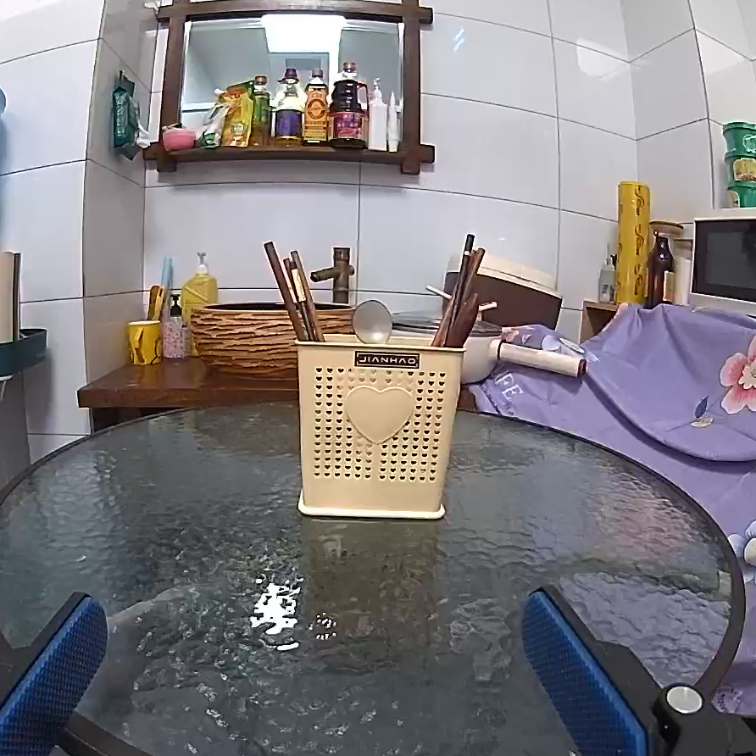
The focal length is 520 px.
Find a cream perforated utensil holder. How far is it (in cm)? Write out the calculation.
Position in the image: (372, 430)
Edge pixels: (374, 516), (380, 345)
Size in pixels = sqrt((380 - 374)**2 + (516 - 345)**2) = 171 px
Physical size ~ 15.4 cm
Depth = focal length * physical size / size in pixels = 520 * 15.4 / 171 = 46.8 cm
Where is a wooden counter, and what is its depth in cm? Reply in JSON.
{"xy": [147, 387], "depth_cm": 99.8}
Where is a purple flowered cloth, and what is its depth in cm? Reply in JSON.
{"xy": [741, 400], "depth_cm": 71.0}
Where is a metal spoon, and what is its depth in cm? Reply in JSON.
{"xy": [372, 321], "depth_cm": 44.7}
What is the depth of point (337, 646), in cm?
30.1
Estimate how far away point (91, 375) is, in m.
1.059
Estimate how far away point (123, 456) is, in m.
0.609
